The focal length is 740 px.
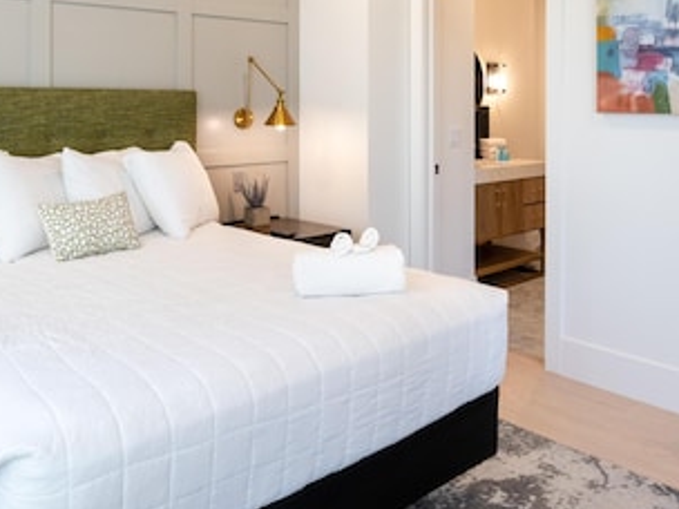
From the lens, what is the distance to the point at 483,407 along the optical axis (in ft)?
8.40

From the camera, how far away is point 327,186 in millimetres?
4384

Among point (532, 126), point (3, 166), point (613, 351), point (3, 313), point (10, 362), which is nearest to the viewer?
point (10, 362)

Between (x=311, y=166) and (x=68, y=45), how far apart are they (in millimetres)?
1576

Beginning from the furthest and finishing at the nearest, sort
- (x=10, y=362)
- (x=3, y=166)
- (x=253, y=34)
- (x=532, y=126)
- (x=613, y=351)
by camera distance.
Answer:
(x=532, y=126) → (x=253, y=34) → (x=613, y=351) → (x=3, y=166) → (x=10, y=362)

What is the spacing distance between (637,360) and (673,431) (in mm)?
389

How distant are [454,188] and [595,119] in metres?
1.35

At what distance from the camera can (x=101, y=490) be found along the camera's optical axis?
152cm

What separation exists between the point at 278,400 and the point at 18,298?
1.05m

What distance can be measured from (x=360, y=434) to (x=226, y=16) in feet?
9.23

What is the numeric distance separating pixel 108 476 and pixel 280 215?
3.09 meters

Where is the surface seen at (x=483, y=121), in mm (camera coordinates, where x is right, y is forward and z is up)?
(1171, 5885, 1089)

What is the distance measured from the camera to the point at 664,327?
3353 millimetres

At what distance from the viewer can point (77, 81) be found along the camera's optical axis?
11.7ft

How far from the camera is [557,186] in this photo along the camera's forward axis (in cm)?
362

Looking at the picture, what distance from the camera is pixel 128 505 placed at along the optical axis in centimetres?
157

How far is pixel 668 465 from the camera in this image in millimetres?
2879

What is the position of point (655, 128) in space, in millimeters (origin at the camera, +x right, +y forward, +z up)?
(1408, 3228, 567)

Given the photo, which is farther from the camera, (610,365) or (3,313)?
(610,365)

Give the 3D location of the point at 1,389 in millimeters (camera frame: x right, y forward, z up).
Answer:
(-734, 1646, -286)

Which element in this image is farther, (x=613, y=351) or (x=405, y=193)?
(x=405, y=193)

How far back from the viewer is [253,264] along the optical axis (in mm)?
2853

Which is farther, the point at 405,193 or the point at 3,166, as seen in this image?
the point at 405,193
